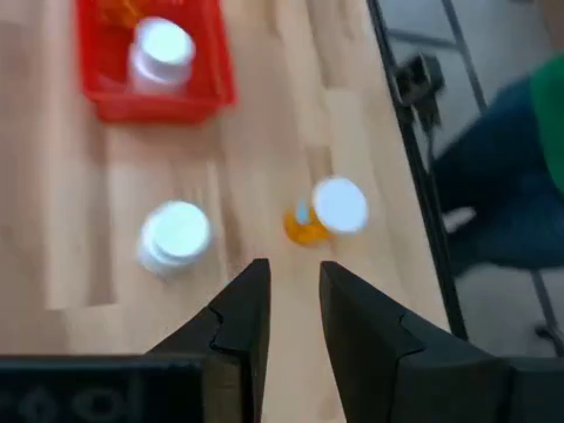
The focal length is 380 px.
Prompt: Someone behind the camera has a finger on the white bottle seen at (161,51). Should I tell them to slide it left or right to reach the white cap seen at (338,200)?
Response: right

Prompt: Turning the image 90 degrees counterclockwise, in which half would the white bottle seen at (161,51) land, bottom or top?
Response: bottom

Prompt: Suppose the gripper picks items starting from the bottom of the frame and working up. Which of the white bottle seen at (161,51) or the white cap seen at (338,200) does it pick second?
Response: the white bottle

